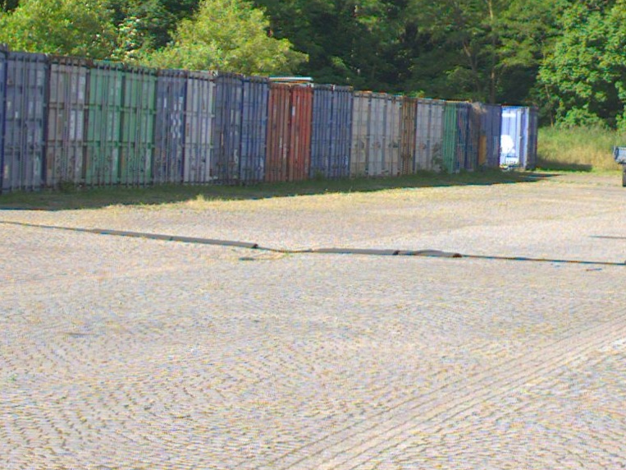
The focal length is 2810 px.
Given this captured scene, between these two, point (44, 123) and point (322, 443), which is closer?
point (322, 443)

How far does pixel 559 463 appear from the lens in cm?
1366

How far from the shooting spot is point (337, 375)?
18.0 m

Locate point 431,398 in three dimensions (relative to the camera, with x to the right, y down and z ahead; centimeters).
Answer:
(72, 98, 1710)

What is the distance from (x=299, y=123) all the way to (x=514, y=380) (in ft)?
168

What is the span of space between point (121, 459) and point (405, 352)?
710 centimetres

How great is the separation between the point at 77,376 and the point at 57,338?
2.64m

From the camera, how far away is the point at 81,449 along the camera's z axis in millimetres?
13481

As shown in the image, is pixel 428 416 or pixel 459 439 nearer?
pixel 459 439

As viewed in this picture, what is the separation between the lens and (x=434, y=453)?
14115 millimetres

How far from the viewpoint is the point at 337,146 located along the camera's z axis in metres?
74.1

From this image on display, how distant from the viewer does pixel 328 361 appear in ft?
62.4

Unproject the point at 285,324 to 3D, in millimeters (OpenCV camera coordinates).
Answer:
(-211, 696, 22043)

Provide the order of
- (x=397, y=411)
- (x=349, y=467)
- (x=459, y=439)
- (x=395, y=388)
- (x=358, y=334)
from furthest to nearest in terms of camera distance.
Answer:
1. (x=358, y=334)
2. (x=395, y=388)
3. (x=397, y=411)
4. (x=459, y=439)
5. (x=349, y=467)

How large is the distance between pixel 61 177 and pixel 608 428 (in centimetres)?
3685

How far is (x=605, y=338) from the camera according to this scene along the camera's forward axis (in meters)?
22.7

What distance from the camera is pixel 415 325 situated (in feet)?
74.4

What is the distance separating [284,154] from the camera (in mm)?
68515

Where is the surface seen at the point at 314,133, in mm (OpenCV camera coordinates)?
(49, -2558, 71281)

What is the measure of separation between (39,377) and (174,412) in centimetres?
167

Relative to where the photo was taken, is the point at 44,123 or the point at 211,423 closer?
the point at 211,423

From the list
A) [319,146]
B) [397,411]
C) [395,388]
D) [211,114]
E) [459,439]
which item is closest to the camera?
[459,439]

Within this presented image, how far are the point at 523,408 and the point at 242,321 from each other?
18.7 ft
